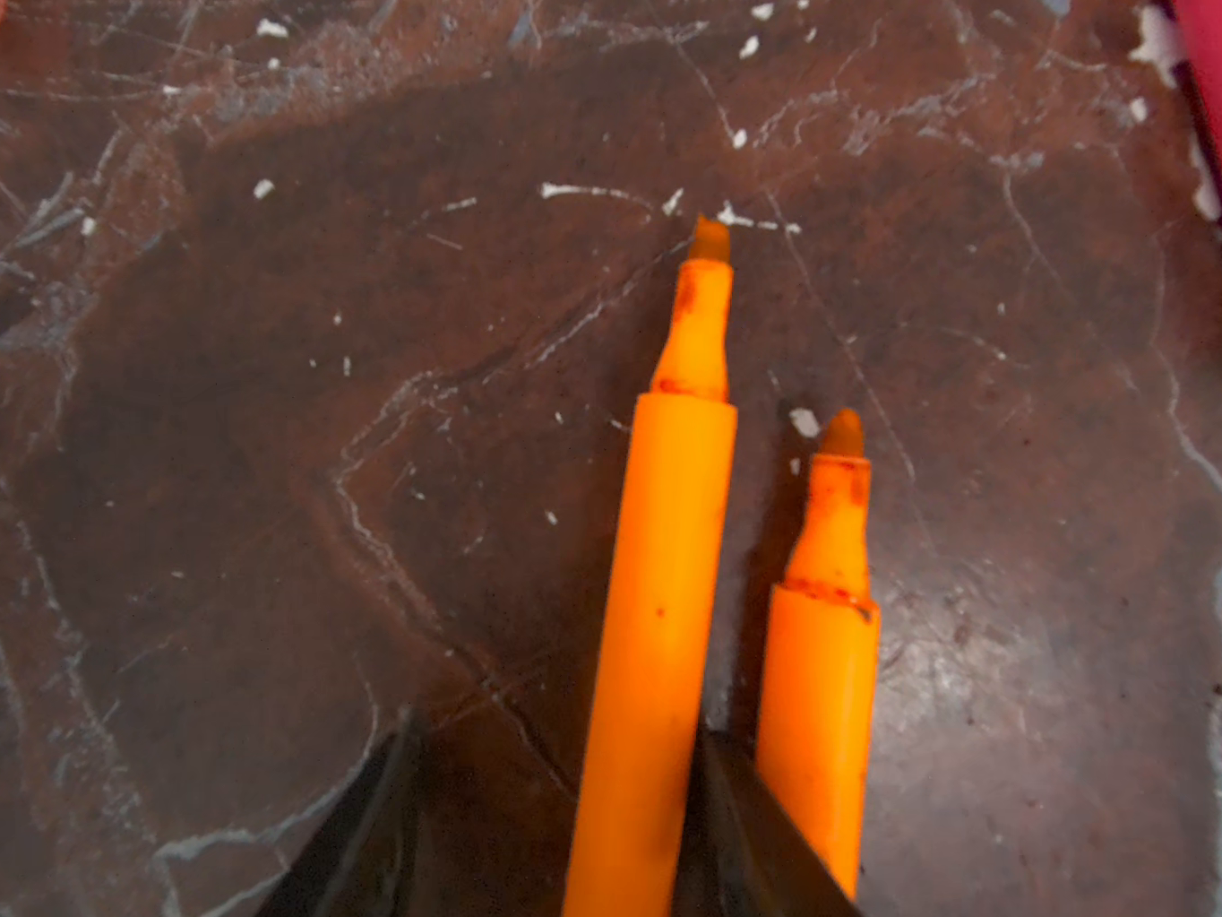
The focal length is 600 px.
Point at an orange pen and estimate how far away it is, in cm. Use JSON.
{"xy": [682, 422], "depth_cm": 8.6}
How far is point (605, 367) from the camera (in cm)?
10.0
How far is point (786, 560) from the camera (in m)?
0.098
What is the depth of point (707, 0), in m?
0.101
